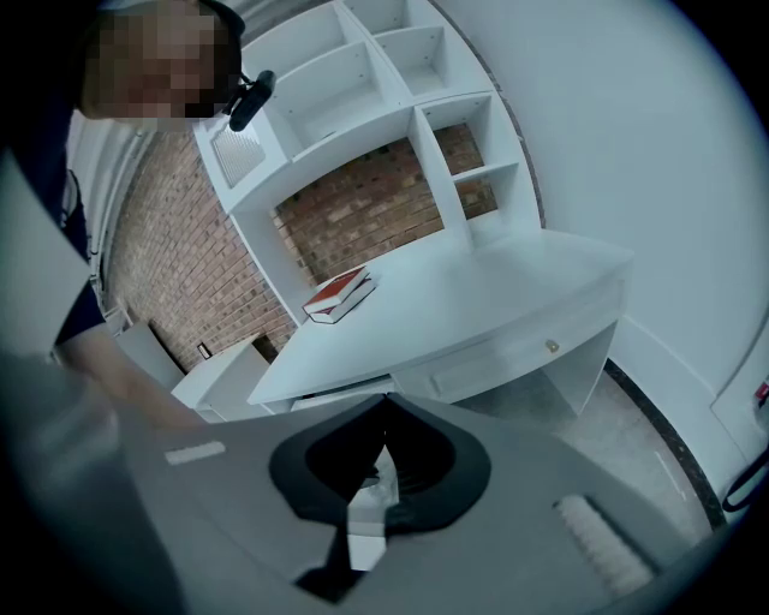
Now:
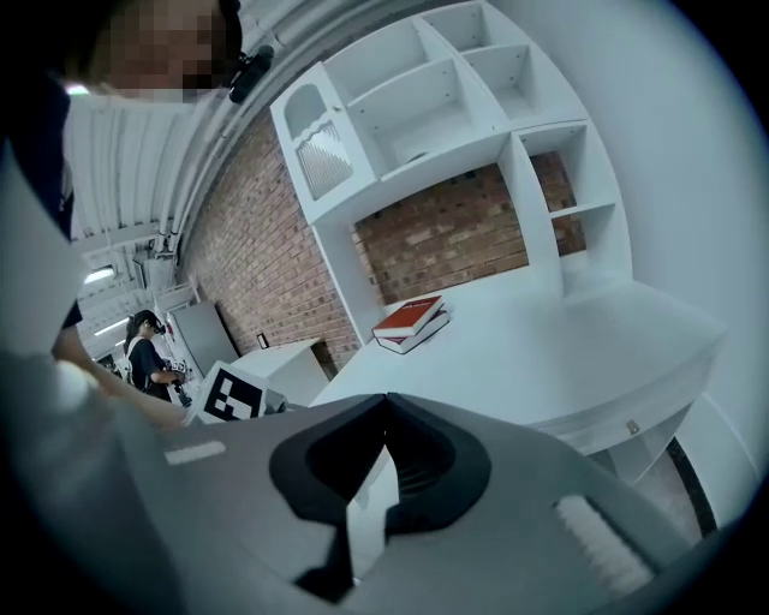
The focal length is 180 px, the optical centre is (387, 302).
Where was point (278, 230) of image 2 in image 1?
[199, 227]
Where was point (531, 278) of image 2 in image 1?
[447, 239]
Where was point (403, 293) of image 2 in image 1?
[332, 271]
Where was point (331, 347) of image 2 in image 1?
[273, 340]
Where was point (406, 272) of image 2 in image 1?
[332, 249]
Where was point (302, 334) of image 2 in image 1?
[241, 333]
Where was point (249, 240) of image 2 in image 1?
[171, 244]
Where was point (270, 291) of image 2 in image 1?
[201, 294]
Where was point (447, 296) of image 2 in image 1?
[372, 265]
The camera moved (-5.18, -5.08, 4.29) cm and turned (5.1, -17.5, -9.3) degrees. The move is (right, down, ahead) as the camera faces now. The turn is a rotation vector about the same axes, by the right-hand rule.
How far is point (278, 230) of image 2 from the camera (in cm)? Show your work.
Same point in image 1: (199, 227)
Lens distortion: too large to triangulate
Depth ≈ 102.0 cm
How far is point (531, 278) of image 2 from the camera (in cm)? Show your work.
Same point in image 1: (447, 239)
Lens distortion: too large to triangulate
Depth ≈ 57.7 cm
